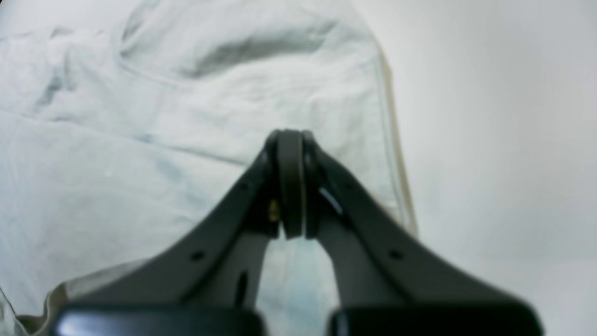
Judging by eye, the surface at x=513, y=73 is 12.5 centimetres from the camera.
Judging by eye, the surface at x=552, y=138 is 11.5 centimetres from the camera.
Judging by eye, the surface at x=521, y=26 is 12.8 centimetres from the camera.
